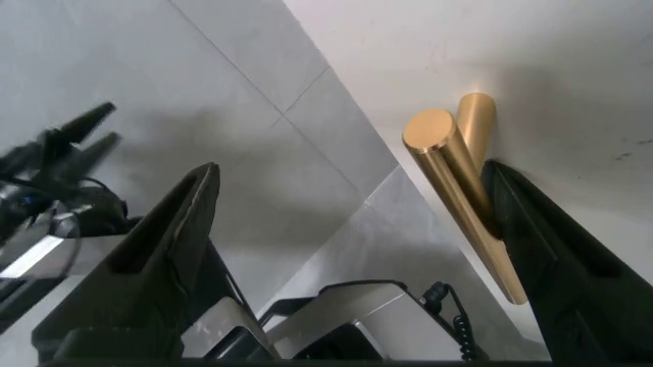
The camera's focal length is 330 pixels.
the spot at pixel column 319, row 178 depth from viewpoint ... 83 cm
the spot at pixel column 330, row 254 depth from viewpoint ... 94 cm
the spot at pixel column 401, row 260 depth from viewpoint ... 80 cm
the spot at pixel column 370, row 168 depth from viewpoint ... 87 cm
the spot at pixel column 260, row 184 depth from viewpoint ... 78 cm
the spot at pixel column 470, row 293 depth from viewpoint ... 69 cm
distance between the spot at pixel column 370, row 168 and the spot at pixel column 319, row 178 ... 14 cm
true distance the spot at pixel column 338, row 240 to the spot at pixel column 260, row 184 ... 29 cm
